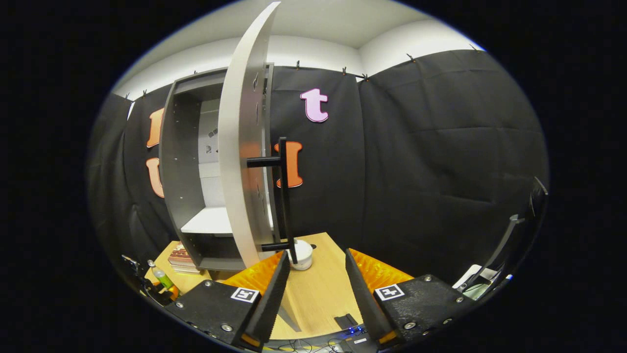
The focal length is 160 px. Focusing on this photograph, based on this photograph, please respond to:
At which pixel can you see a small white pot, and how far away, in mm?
(302, 255), 604 mm

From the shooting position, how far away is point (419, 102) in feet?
2.028

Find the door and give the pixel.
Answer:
(243, 147)

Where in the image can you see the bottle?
(161, 278)

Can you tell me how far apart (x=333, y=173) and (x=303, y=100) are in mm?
598

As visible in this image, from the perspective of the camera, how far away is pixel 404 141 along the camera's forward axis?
773 millimetres

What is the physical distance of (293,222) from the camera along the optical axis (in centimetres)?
103.3

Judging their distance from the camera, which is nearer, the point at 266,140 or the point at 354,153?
the point at 266,140

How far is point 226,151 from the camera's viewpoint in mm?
91

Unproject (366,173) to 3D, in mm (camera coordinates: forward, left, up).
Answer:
(1121, -382, 54)

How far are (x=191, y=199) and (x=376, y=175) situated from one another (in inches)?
42.59

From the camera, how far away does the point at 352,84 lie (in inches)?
39.77

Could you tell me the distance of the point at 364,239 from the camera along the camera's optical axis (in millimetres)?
1143

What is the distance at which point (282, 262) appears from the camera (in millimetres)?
118

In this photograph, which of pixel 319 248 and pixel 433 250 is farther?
pixel 319 248

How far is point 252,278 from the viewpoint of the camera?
8.5 centimetres

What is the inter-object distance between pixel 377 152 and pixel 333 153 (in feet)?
0.996

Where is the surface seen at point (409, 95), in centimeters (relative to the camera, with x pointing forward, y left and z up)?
(66.1, -55.0, 55.7)

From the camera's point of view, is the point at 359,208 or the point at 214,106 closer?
the point at 214,106

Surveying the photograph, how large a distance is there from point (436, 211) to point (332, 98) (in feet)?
3.393
